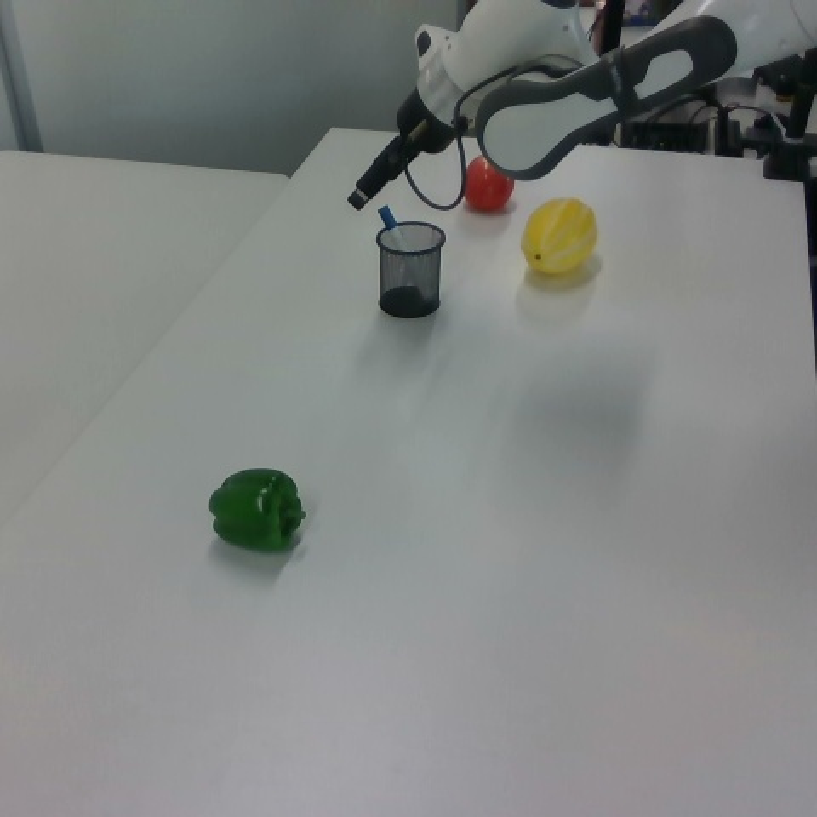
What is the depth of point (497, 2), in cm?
106.0
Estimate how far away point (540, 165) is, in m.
1.044
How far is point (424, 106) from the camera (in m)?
1.185
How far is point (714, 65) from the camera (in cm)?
92.8
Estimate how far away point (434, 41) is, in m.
1.169
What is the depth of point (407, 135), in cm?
120.9
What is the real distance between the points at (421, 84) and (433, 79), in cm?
2.2
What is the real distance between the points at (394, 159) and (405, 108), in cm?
5.9
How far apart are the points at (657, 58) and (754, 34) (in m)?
0.081
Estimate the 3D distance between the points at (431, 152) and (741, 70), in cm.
36.6
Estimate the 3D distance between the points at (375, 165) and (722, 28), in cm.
41.5
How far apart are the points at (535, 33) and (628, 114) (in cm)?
14.7
